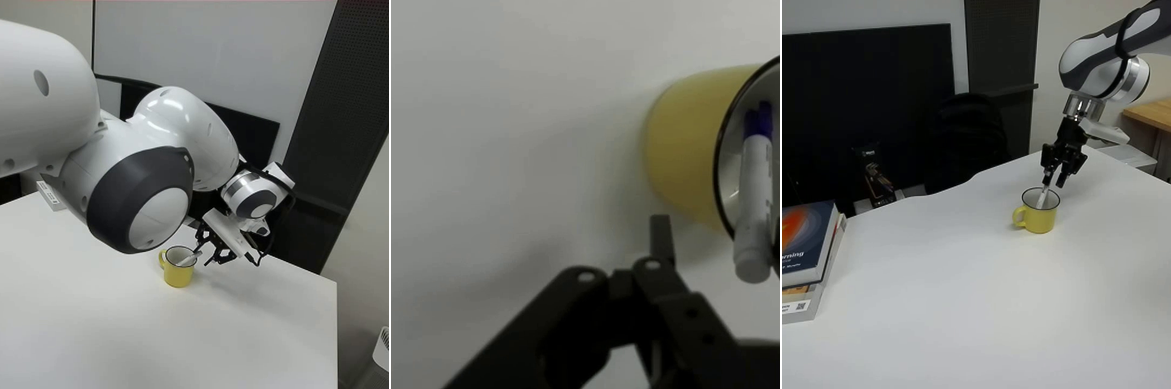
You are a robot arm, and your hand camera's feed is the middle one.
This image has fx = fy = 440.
So how far away from us is the cup @ (687, 142) in this picture, in m? Format: JSON -> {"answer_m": 0.19}
So how far away from us is the marker @ (756, 177) in this picture, in m? Format: JSON -> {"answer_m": 0.19}
So how far away from us is the spot at pixel (591, 220) in this picture, in m? Format: JSON -> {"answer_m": 0.24}
So how far away from us is the spot at pixel (533, 261) in this picture, in m? Format: JSON -> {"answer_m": 0.24}
So how far away from us is the spot at pixel (598, 159) in this picture, in m? Format: JSON -> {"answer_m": 0.24}
So how far away from us is the spot at pixel (572, 164) in this picture, in m? Format: JSON -> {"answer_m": 0.23}
